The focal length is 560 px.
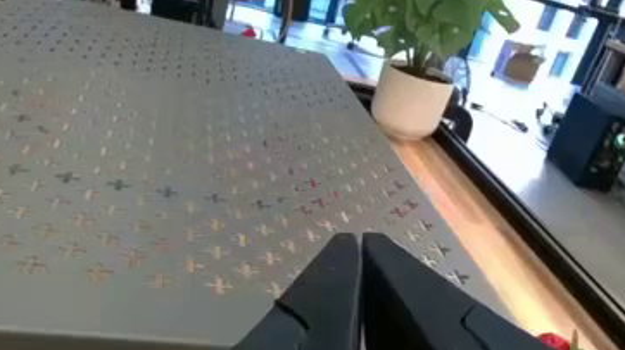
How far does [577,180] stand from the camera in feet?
11.71

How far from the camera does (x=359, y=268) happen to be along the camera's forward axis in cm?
8.9

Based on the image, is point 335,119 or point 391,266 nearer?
point 391,266

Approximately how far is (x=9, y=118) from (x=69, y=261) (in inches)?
3.66

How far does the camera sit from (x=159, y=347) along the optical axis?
13.7cm

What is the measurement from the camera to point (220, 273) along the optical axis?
0.541 ft

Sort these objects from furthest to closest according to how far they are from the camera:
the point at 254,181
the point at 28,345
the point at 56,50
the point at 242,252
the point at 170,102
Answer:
1. the point at 56,50
2. the point at 170,102
3. the point at 254,181
4. the point at 242,252
5. the point at 28,345

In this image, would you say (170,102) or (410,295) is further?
(170,102)

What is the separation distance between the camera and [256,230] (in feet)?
0.62

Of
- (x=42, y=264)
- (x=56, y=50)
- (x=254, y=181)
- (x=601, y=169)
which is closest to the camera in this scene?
(x=42, y=264)

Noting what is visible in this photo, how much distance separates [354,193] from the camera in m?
0.23

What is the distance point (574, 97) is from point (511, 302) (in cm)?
369.9

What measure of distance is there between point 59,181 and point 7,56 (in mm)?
122

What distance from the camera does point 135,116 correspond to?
9.77 inches

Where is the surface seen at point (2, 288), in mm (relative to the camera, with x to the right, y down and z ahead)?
(-77, 28, 140)

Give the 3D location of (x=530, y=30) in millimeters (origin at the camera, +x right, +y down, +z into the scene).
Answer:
(1729, -1147, 4403)

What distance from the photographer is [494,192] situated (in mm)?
617

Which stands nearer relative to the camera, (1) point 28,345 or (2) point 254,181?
(1) point 28,345

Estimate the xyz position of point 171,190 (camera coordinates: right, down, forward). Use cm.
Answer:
(-5.0, 0.6, 20.0)

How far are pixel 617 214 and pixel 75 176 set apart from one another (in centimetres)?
362.9

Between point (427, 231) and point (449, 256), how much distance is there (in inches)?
0.58

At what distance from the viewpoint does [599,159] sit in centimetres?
349.2

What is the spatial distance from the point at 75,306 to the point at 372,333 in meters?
0.09
